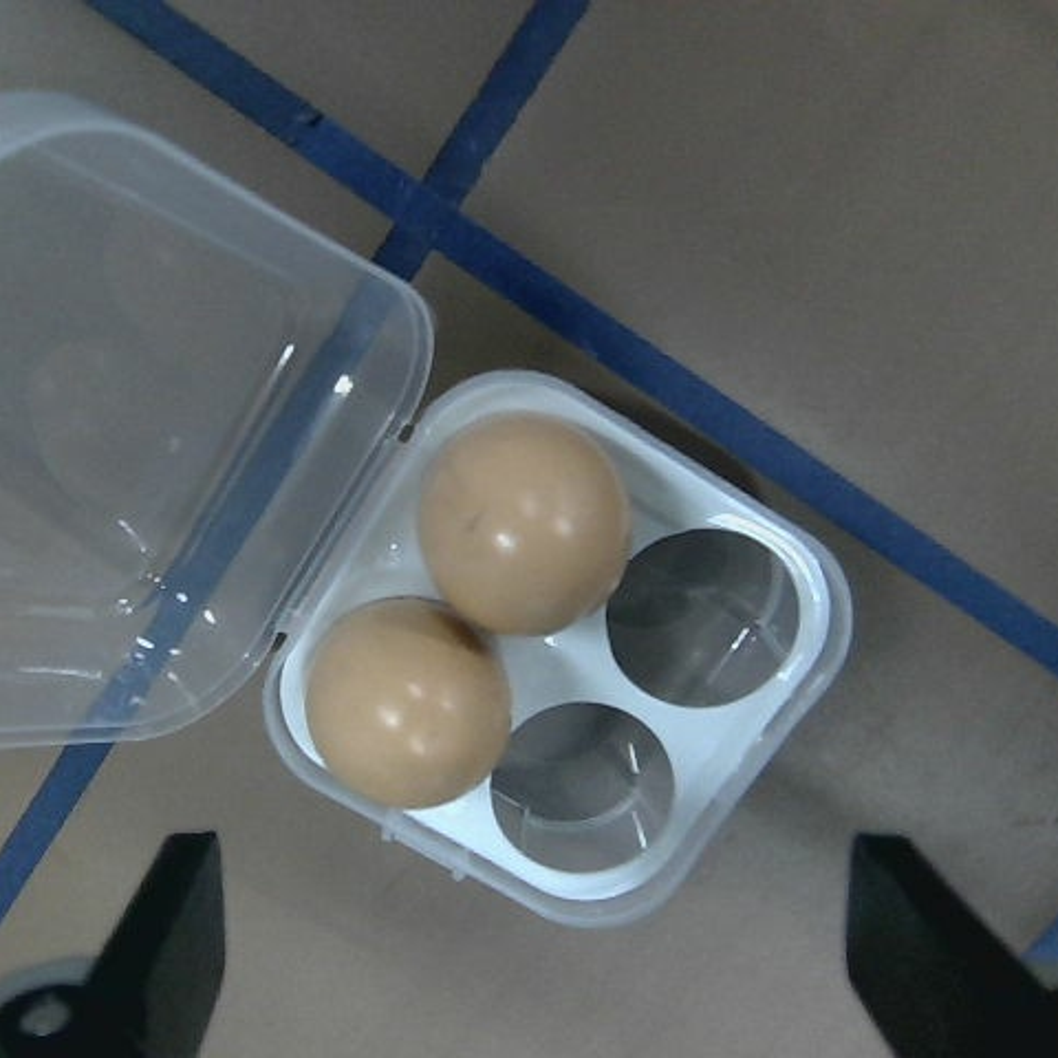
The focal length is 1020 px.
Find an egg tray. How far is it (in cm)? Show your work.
Pixel: (653, 706)
Edges: (347, 529), (749, 780)
Size in pixels = sqrt((749 - 347)**2 + (780 - 529)**2) = 474 px
True size ~ 10.2 cm
Distance from the camera = focal length * true size / size in pixels = 1020 * 10.2 / 474 = 21.9 cm
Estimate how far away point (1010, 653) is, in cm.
24.8
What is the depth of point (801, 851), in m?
0.26
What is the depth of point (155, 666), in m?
0.25
